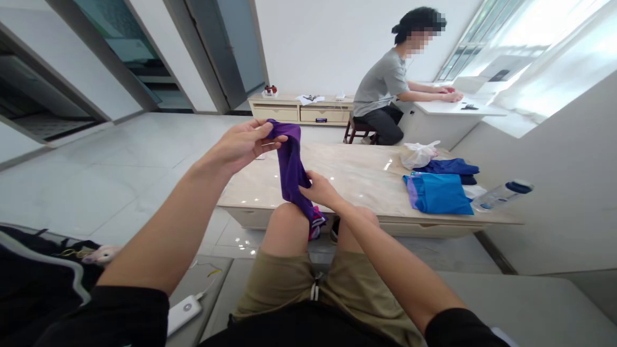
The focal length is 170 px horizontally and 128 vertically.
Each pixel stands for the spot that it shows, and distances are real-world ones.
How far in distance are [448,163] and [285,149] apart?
0.995 m

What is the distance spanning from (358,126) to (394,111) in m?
0.339

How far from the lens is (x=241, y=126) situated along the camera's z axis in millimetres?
285

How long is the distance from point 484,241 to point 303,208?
1.333 meters

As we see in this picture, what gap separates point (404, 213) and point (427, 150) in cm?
50.1

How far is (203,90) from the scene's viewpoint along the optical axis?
2.414 metres

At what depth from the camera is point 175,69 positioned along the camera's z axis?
7.053 ft

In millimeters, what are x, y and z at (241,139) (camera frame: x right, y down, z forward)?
(-102, -69, 254)

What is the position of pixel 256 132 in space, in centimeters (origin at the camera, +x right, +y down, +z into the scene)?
(-8.5, -8.8, 27.2)

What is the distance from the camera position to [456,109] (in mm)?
1070

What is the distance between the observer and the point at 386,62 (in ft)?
3.821

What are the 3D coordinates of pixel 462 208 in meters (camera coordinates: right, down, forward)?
(0.652, 0.199, 0.698)

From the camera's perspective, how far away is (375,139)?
1.665 meters

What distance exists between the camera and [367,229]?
30.8 cm

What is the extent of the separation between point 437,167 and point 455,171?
82 millimetres

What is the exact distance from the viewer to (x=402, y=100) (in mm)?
1202

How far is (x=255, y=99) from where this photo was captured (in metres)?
2.145

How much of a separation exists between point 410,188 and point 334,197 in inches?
24.16
